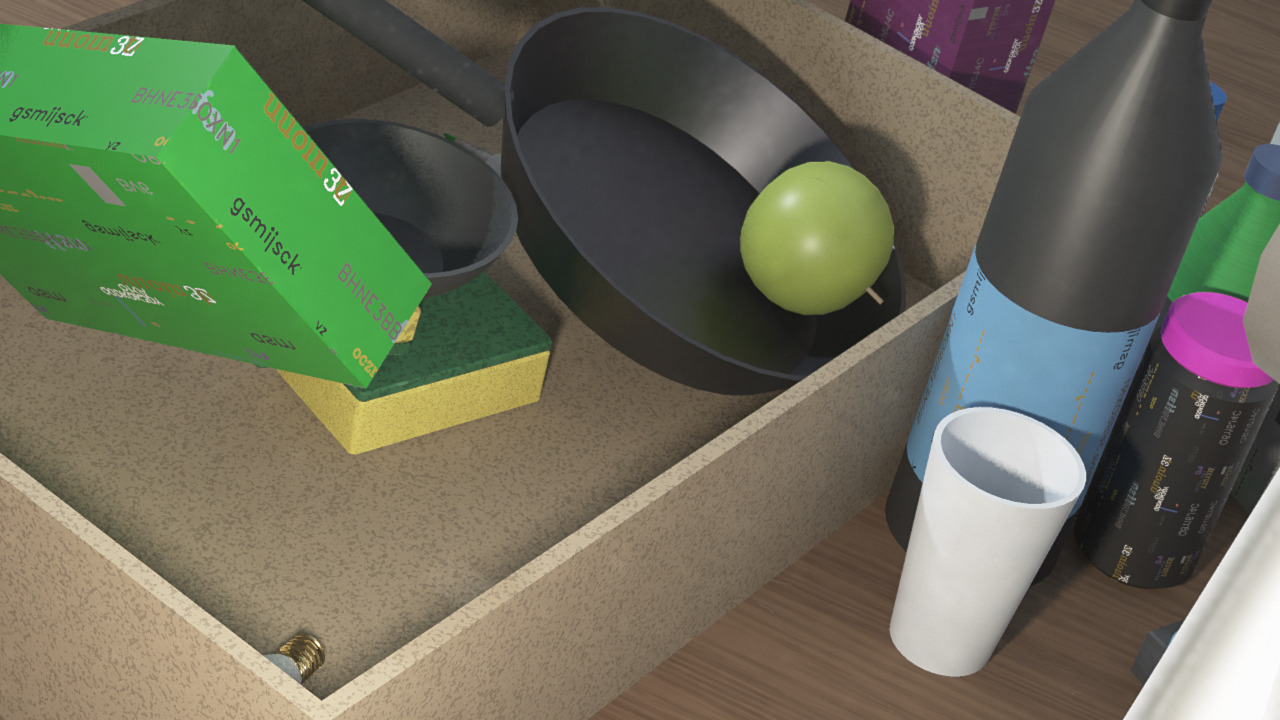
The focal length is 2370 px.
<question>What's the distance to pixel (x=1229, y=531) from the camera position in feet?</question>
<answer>About 4.0 ft</answer>
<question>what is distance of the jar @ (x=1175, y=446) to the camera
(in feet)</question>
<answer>About 3.6 ft</answer>
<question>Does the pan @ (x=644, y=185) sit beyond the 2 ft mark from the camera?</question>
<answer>Yes</answer>
